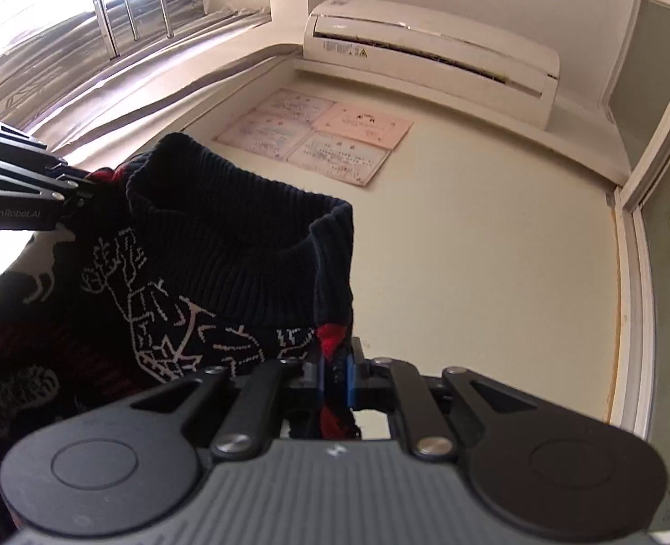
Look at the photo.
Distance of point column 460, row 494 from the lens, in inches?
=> ~1.6 inches
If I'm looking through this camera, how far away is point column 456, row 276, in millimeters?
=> ~622 millimeters
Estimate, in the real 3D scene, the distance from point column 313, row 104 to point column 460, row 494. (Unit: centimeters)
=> ~109.5 centimeters
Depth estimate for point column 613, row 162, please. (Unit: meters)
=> ~0.782 meters
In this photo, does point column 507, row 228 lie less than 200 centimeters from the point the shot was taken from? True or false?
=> true
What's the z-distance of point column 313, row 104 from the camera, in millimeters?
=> ~977 millimeters
